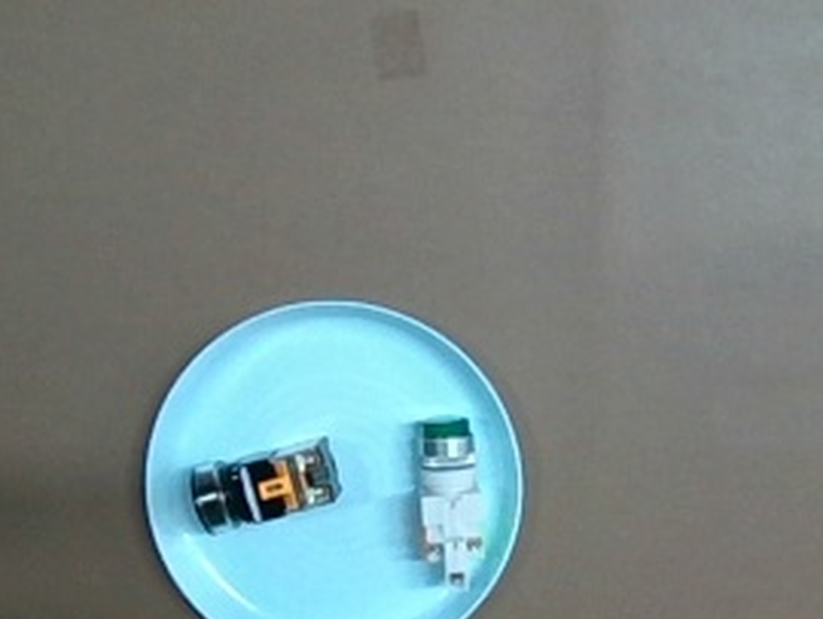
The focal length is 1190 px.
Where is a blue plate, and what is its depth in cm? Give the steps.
Position in the image: (312, 605)
Edges: (144, 486), (522, 486)
Size in pixels = 522 - 144 = 378 px
True size ≈ 18.7 cm
Depth = focal length * true size / size in pixels = 1190 * 18.7 / 378 = 58.9 cm
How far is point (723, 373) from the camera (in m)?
0.594
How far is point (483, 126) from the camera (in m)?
0.569
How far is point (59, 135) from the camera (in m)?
0.564
